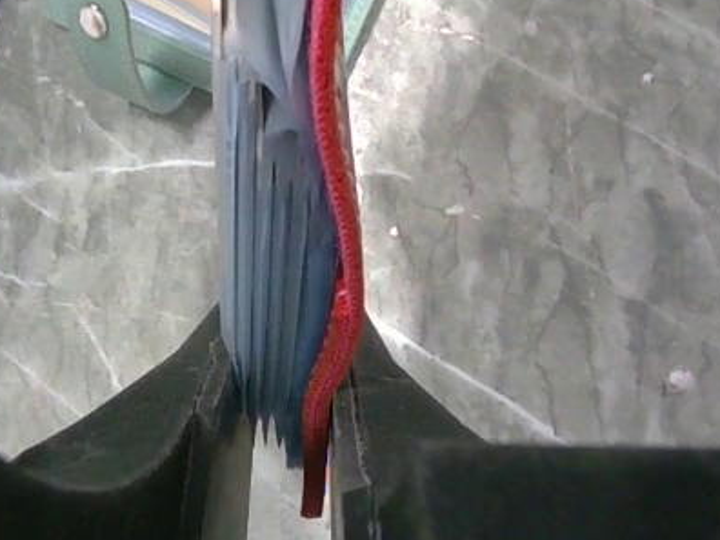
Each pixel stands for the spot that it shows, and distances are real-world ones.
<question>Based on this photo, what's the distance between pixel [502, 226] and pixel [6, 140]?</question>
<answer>I'd say 16 cm.</answer>
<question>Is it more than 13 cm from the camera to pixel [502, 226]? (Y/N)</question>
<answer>Y.</answer>
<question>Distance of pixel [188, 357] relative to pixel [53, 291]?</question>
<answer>15 cm or so.</answer>
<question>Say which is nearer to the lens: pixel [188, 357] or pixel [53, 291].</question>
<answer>Pixel [188, 357] is closer to the camera.</answer>
